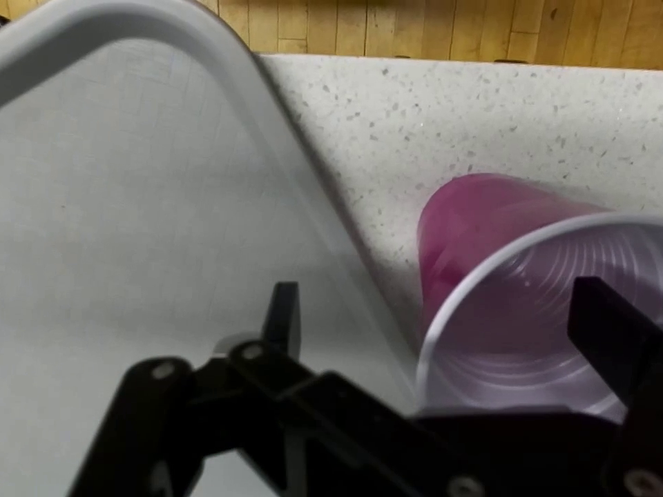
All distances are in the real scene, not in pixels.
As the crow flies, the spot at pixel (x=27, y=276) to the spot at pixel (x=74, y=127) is 7.9 centimetres.
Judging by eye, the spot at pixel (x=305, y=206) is 21.9 centimetres from the camera.
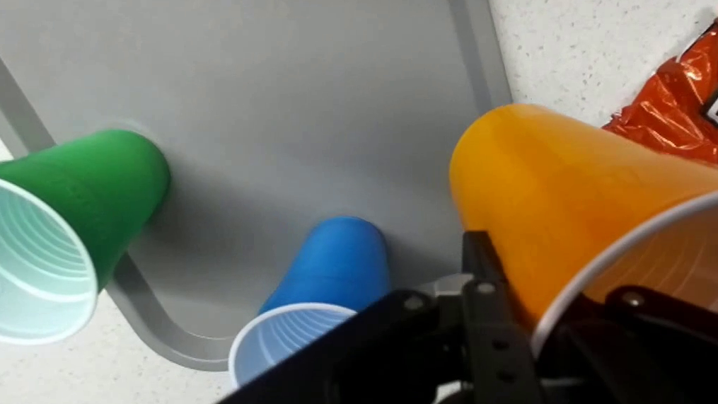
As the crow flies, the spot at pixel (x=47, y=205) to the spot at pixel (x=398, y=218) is 20.3 centimetres.
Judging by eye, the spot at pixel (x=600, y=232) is 11.0 centimetres from the camera.
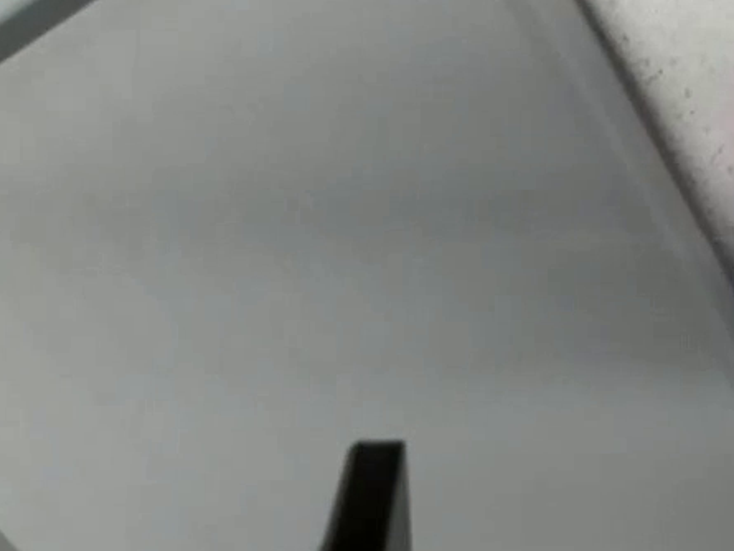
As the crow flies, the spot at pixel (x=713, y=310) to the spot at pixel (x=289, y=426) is 15.6 centimetres.
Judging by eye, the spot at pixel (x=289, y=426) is 43.8 centimetres from the camera.
